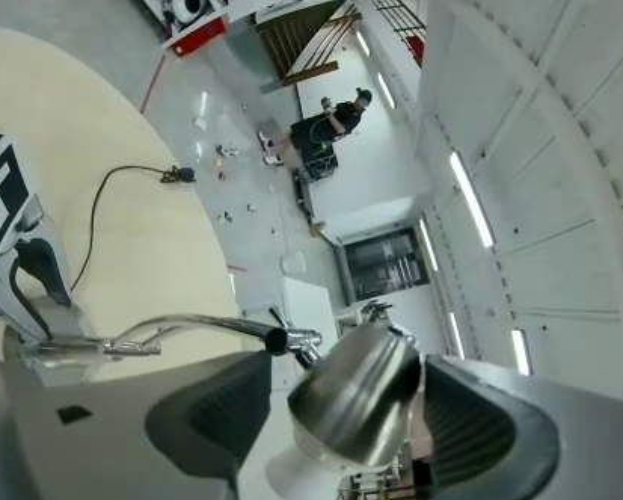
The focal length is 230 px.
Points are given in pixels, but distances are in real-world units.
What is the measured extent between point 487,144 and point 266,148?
10.121ft

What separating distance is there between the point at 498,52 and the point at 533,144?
2.832 ft

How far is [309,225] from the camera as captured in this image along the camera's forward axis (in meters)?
4.561

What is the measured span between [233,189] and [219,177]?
21.3 cm

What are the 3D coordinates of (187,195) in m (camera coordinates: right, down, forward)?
(-0.356, -0.152, 0.617)

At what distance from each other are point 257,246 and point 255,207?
1.672 feet

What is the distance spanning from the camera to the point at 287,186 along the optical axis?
390.2cm

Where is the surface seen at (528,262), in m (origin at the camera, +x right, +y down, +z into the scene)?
(2.354, 0.149, 1.819)

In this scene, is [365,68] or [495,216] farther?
[365,68]

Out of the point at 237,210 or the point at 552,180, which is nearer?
the point at 552,180

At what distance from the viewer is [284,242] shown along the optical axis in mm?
3281

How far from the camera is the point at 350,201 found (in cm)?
432.1

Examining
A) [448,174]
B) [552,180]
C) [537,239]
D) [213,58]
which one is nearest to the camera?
[552,180]

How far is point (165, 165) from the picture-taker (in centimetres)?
54.5

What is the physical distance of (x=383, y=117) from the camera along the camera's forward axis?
13.922 ft

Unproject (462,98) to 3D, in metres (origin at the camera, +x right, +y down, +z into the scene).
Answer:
(1.868, -1.961, 2.181)

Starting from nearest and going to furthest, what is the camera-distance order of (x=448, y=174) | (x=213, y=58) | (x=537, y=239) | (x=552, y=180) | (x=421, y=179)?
1. (x=552, y=180)
2. (x=537, y=239)
3. (x=213, y=58)
4. (x=448, y=174)
5. (x=421, y=179)

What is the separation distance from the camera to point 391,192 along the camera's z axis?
408.8 cm

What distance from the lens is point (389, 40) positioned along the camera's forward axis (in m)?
3.560

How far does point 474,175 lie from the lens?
2546 mm

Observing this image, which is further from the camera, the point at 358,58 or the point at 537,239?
the point at 358,58

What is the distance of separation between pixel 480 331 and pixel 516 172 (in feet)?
10.630

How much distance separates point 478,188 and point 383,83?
3495mm
